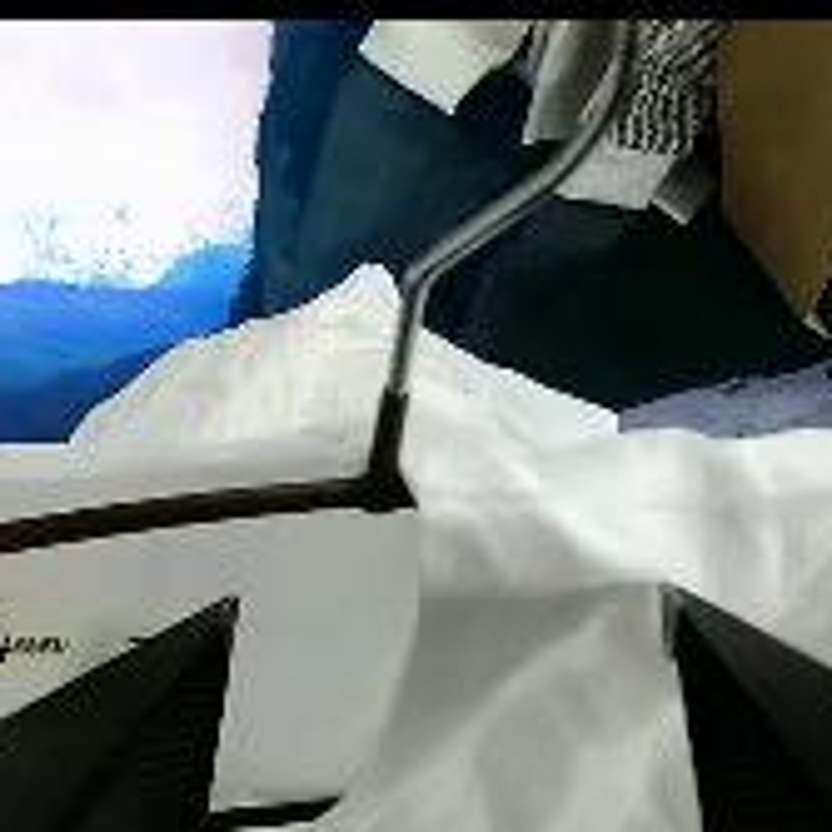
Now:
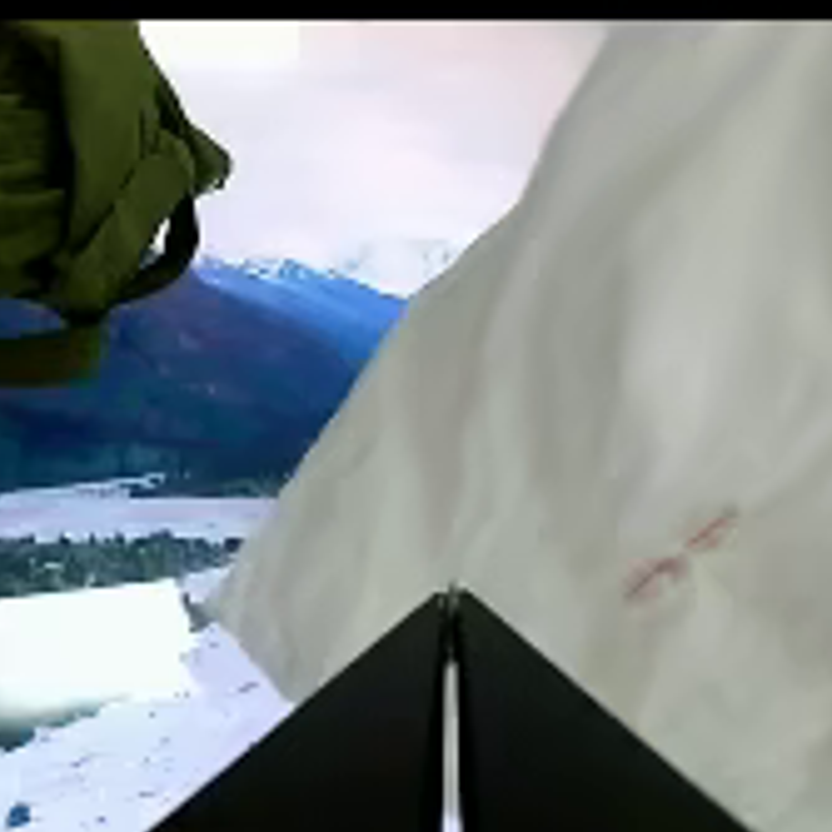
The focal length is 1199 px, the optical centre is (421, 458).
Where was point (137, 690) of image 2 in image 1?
out of view
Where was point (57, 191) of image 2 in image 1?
out of view
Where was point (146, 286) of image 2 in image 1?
out of view
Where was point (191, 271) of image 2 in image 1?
out of view
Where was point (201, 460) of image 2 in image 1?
out of view
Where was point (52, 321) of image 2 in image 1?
out of view
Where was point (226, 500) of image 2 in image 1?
out of view
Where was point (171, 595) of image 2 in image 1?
out of view
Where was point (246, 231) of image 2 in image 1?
out of view
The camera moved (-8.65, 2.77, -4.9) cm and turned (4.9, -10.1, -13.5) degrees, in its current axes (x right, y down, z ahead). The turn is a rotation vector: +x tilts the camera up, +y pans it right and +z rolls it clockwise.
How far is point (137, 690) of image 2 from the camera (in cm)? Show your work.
Match in image 1: out of view, so can't triangulate
Depth ≈ 61.3 cm
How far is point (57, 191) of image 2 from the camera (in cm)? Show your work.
Match in image 1: out of view, so can't triangulate
Depth ≈ 61.1 cm
